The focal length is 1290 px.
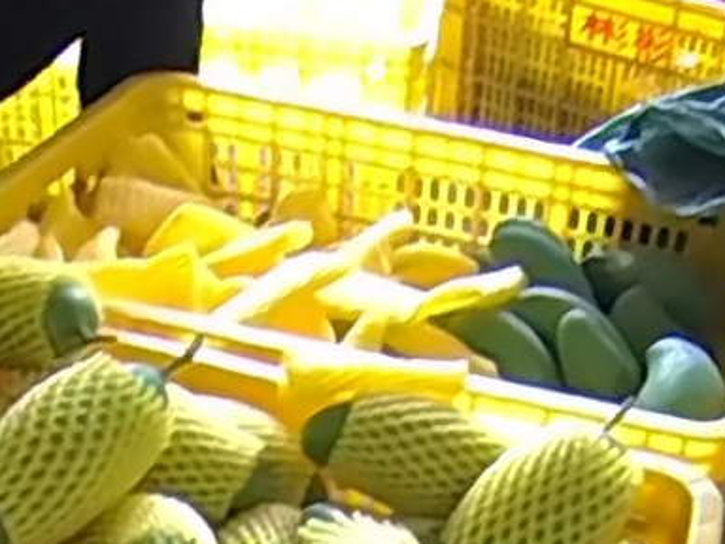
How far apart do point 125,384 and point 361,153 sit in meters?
0.562

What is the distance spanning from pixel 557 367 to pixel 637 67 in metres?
0.769

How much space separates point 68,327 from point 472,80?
3.580 ft

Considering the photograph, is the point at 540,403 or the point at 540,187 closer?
the point at 540,403

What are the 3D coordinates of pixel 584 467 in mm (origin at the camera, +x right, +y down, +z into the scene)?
(120, 106, 688)

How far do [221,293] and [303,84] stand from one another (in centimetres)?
51.0

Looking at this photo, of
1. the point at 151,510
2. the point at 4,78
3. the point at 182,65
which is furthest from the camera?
the point at 182,65

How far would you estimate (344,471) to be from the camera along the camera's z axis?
2.456 ft

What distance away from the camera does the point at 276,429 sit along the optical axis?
79.1cm

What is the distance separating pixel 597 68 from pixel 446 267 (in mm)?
681

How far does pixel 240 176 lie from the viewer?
1237mm

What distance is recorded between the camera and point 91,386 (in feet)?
2.176

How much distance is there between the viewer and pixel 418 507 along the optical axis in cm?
74.0

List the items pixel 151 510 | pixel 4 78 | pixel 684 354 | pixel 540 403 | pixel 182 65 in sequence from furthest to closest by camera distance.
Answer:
pixel 182 65, pixel 4 78, pixel 684 354, pixel 540 403, pixel 151 510

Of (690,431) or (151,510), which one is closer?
(151,510)

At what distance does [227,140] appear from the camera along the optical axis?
4.029 ft

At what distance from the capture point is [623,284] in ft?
3.685

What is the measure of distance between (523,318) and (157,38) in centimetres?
48.1

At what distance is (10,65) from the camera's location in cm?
111.9

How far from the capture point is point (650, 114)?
3.706 ft

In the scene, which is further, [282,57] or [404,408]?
[282,57]

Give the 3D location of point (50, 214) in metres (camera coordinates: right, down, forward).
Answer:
(-0.246, -0.044, 1.064)

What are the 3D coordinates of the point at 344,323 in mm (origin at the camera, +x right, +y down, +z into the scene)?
(-13, 38, 951)
